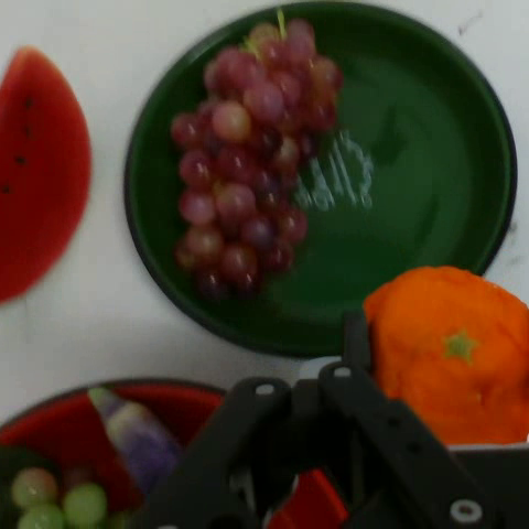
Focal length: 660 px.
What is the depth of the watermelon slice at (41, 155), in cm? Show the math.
Actual size ≈ 12.3 cm
Edges: (41, 53), (41, 278)
Size in the image = 278 - 53 = 225 px
Depth = focal length × actual size / size in the image = 660 × 12.3 / 225 = 36.1 cm
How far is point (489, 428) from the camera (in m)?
0.168
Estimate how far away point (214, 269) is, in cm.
36.5
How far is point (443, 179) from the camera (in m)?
0.401
